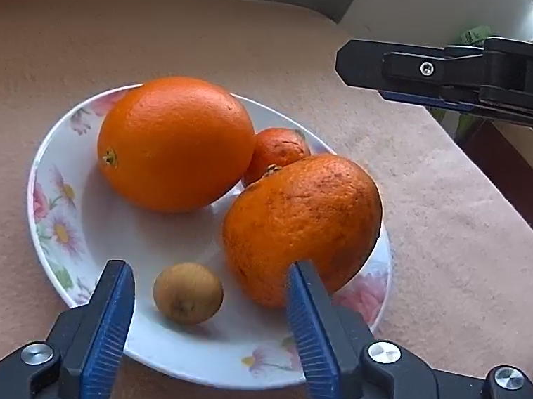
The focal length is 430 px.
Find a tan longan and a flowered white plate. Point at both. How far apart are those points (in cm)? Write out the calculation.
Tan longan: pixel (188, 293), depth ≈ 15.9 cm
Flowered white plate: pixel (60, 234), depth ≈ 16.7 cm
Offset in the image plane ≈ 5.6 cm
Depth offset = 16.7 - 15.9 = 0.8 cm
Total distance = sqrt(offset in the image plane^2 + depth offset^2) = sqrt(5.6^2 + 0.8^2) = 5.7 cm
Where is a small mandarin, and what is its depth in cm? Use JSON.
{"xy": [275, 146], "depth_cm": 21.9}
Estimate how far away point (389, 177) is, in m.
0.313
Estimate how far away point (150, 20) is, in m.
0.349
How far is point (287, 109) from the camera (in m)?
0.336
